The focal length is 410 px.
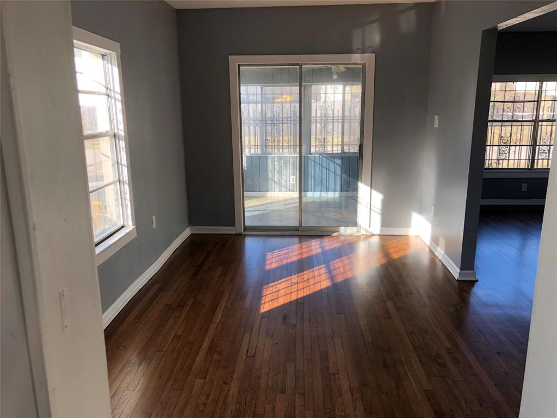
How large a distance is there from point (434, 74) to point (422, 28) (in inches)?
22.2

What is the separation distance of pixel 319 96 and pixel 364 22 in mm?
945

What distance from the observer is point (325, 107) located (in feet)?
16.4

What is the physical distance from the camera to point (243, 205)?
5.25 meters

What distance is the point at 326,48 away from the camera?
4.74 metres

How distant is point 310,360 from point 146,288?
1763mm

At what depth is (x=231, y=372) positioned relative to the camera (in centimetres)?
248

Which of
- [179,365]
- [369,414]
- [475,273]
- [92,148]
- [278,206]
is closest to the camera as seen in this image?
[369,414]

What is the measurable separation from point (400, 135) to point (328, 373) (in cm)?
327

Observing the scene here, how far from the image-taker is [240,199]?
5180mm

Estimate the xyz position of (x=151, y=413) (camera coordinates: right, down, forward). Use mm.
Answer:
(-656, 1054, 2141)

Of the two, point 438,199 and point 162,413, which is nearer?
point 162,413

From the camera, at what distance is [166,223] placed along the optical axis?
4.45m

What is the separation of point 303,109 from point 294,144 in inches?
17.1

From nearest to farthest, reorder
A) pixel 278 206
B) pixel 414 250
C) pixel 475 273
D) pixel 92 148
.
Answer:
pixel 92 148 < pixel 475 273 < pixel 414 250 < pixel 278 206

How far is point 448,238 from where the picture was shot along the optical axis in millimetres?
4078

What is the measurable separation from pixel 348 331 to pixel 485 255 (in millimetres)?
2309

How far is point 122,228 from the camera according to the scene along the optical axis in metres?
3.45

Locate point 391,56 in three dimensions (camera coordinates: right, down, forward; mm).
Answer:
(1285, -1738, 4723)

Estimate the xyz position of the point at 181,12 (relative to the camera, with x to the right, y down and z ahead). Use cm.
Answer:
(-110, -223, 472)

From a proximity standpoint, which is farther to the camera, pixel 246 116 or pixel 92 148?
pixel 246 116

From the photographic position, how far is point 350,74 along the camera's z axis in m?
4.88

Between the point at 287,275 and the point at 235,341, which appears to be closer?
the point at 235,341
